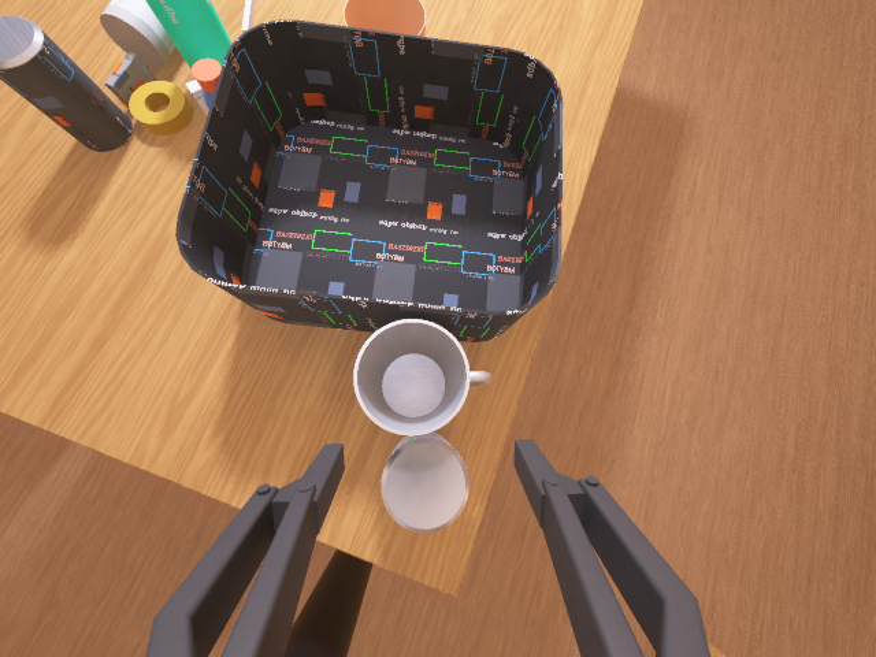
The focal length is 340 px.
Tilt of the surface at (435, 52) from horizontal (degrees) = 90
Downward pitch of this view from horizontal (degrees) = 76
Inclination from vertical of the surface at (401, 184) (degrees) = 90
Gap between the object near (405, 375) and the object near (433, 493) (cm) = 0.6
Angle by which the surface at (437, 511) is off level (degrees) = 0
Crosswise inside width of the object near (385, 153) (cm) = 29.3
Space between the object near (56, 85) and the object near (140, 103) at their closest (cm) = 0.9
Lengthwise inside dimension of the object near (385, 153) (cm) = 34.1
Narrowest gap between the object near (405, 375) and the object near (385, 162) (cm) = 1.1
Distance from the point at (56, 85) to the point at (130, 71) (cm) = 10.8
